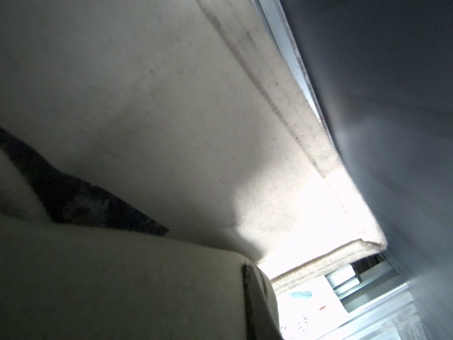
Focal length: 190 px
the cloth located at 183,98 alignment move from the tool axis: left: 0.8 inches; up: 3.1 inches
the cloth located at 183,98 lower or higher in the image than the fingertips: higher
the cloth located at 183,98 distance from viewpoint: 2.7 inches
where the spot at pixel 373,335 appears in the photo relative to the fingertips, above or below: below
